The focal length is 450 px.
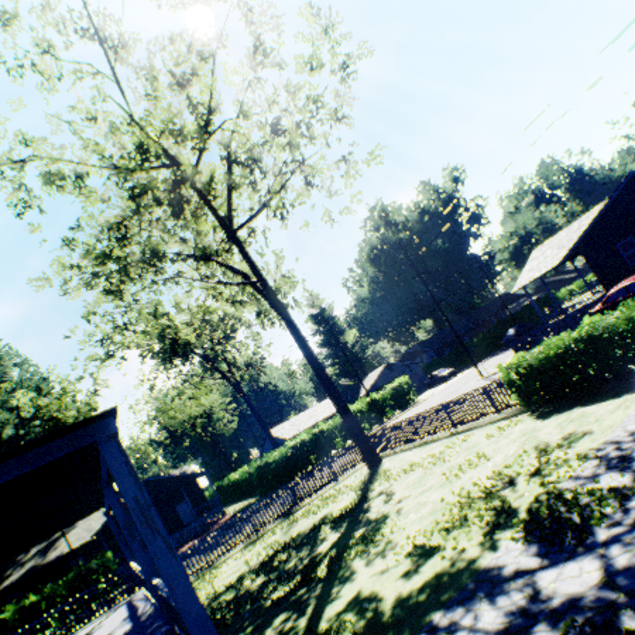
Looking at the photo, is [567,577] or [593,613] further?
[567,577]

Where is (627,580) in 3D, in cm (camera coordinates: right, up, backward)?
(334, -285, -456)

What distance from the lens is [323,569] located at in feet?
34.2

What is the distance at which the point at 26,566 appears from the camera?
3859cm

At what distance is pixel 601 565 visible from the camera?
5.04 meters

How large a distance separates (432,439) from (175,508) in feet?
114

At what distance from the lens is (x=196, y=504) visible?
4564 cm

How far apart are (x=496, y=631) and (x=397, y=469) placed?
42.6 ft

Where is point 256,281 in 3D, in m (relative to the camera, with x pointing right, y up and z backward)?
(-2.99, 1.65, -22.52)

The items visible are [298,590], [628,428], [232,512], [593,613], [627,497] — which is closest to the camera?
[593,613]

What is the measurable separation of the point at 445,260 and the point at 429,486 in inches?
2591

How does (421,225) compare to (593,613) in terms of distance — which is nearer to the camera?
(593,613)

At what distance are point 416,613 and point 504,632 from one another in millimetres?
1757

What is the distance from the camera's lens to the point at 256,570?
14035 mm

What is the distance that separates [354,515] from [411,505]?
296 cm

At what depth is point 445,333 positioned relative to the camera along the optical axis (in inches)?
3020

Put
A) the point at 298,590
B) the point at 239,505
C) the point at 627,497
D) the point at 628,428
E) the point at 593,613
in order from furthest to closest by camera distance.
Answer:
the point at 239,505
the point at 298,590
the point at 628,428
the point at 627,497
the point at 593,613

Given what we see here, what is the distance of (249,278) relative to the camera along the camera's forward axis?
24.3 meters

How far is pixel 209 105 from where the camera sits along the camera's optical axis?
19.5 m

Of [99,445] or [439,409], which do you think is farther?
[439,409]

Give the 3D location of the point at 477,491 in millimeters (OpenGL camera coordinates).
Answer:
(3648, -3992, -9871)

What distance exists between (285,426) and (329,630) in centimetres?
5325

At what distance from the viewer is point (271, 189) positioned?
943 inches
